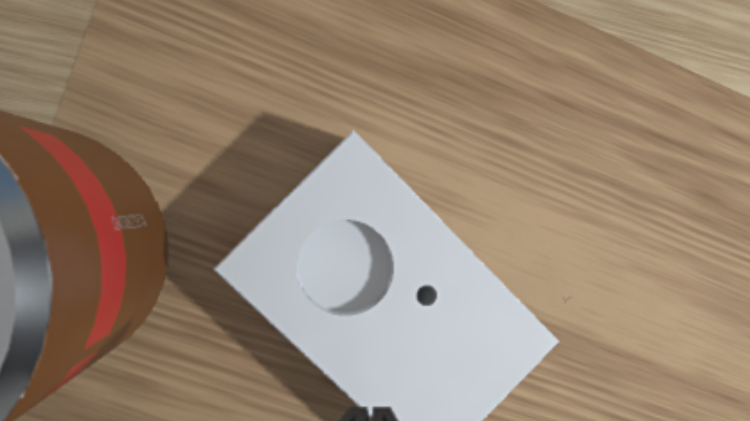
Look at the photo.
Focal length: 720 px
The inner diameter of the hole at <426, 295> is 0.6 centimetres.
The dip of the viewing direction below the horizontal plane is 85°.
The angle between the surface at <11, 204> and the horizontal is 45°.
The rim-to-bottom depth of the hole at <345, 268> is 0.7 centimetres.
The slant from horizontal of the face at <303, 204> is 0°.
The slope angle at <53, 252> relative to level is 88°.
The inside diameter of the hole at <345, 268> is 2.8 centimetres.
